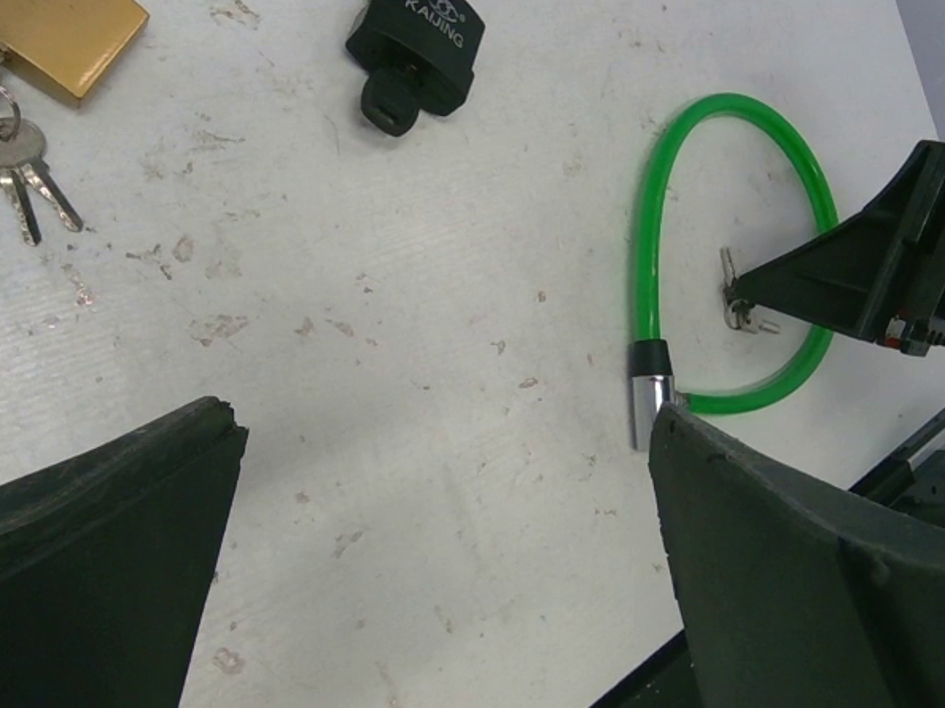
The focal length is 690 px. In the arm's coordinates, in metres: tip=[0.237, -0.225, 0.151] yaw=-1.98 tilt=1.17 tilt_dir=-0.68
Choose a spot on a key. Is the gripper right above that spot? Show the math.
Key: pixel (13, 158)
Where the gripper would land: (259, 438)
Error right in the picture: about -0.093 m
Error up in the picture: about 0.092 m
Picture right, in the arm's axes = (cos(yaw), sin(yaw)) = (cos(-1.98), sin(-1.98)) = (-0.398, -0.917)
Picture up, in the arm's axes = (-sin(yaw), cos(yaw)) = (0.917, -0.398)
Move = error right * picture right + error up * picture up = -0.093 * (-0.398, -0.917) + 0.092 * (0.917, -0.398) = (0.121, 0.049) m
New position = tip + move = (0.237, -0.225) + (0.121, 0.049) = (0.358, -0.176) m
Length of the move = sqrt(0.121^2 + 0.049^2) = 0.131 m
Lined up (within 0.02 m)? 0.131 >= 0.02, so no
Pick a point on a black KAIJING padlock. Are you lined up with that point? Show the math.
Black KAIJING padlock: pixel (417, 35)
Where the gripper would land: (259, 438)
Error right in the picture: about 0.046 m
Error up in the picture: about 0.170 m
Picture right, in the arm's axes = (cos(yaw), sin(yaw)) = (cos(-1.98), sin(-1.98)) = (-0.398, -0.917)
Picture up, in the arm's axes = (-sin(yaw), cos(yaw)) = (0.917, -0.398)
Move = error right * picture right + error up * picture up = 0.046 * (-0.398, -0.917) + 0.170 * (0.917, -0.398) = (0.138, -0.110) m
New position = tip + move = (0.237, -0.225) + (0.138, -0.110) = (0.375, -0.335) m
Length of the move = sqrt(0.138^2 + (-0.110)^2) = 0.176 m
Lined up (within 0.02 m)? 0.176 >= 0.02, so no
